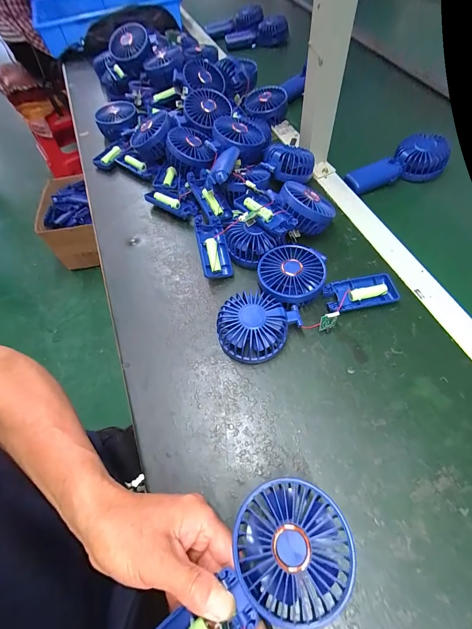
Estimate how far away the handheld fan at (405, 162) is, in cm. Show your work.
Edge pixels: (352, 190), (448, 142)
True size: about 19.3 cm
Size in the image = sqrt((448 - 352)^2 + (190 - 142)^2) = 107 px
Focal length: about 290 px
Distance from the camera = focal length * true size / size in the image = 290 * 19.3 / 107 = 52.3 cm
